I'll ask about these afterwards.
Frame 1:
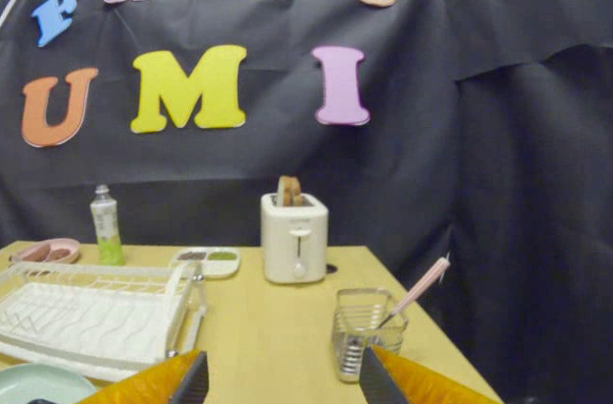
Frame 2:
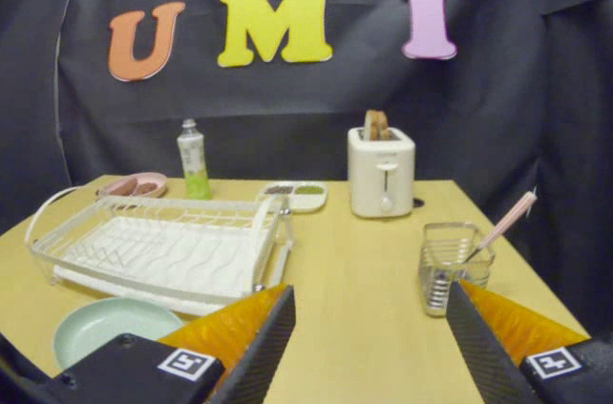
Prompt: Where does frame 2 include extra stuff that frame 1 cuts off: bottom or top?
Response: bottom

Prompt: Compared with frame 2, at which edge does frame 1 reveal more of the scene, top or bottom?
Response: top

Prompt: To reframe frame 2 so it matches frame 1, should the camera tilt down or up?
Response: up

